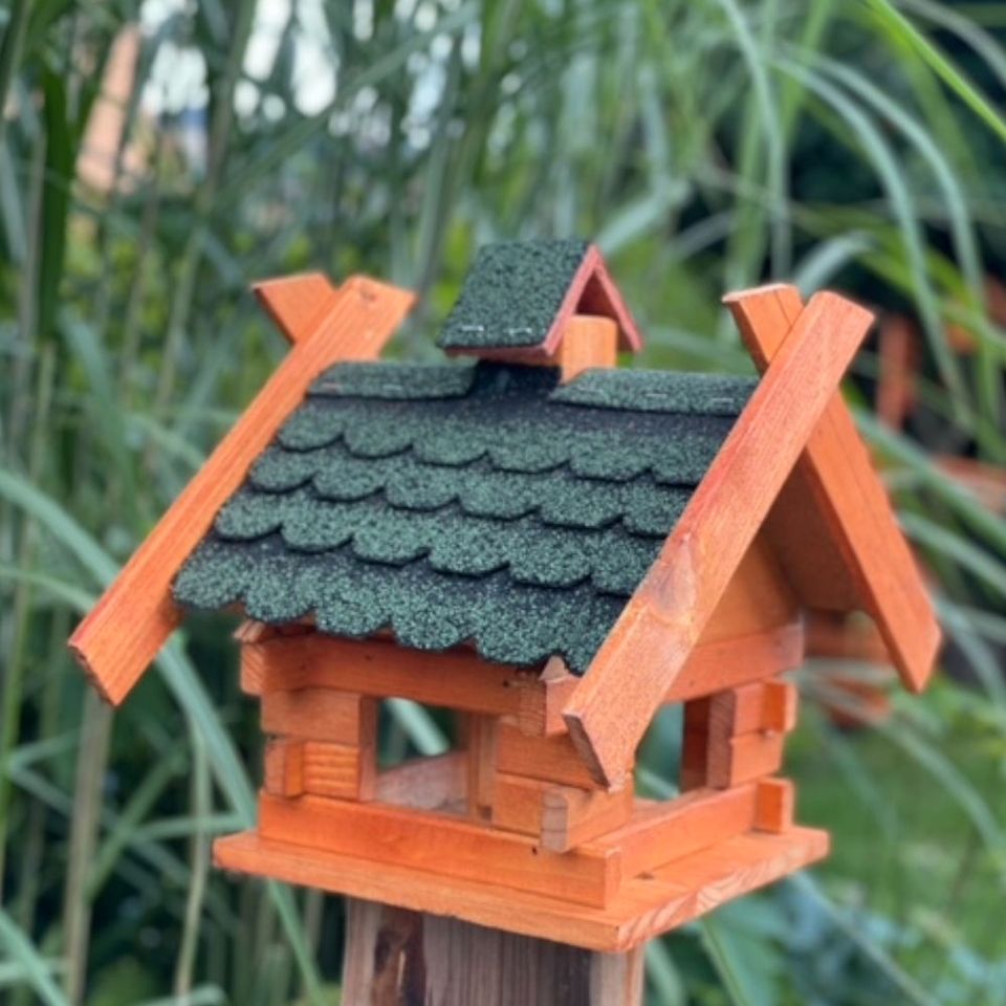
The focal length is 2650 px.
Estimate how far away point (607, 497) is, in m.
1.340
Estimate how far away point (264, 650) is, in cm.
141.8
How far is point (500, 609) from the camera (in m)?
1.306
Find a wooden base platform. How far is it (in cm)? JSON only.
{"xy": [540, 911], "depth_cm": 133.5}
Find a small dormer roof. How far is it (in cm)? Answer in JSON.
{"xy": [531, 300], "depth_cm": 143.4}
